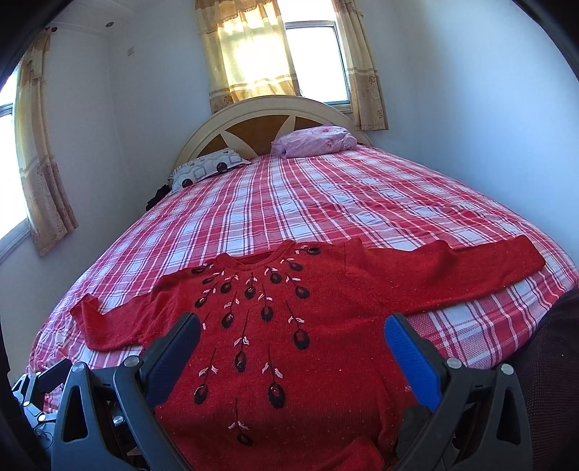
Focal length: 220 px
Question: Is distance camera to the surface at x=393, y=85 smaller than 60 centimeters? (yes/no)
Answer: No.

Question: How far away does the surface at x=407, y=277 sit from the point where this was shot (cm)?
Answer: 30

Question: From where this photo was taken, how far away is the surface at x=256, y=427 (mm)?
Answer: 187

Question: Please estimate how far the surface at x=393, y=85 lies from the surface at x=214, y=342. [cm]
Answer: 235

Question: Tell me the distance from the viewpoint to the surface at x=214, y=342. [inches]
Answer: 11

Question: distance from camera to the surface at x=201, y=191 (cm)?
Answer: 116

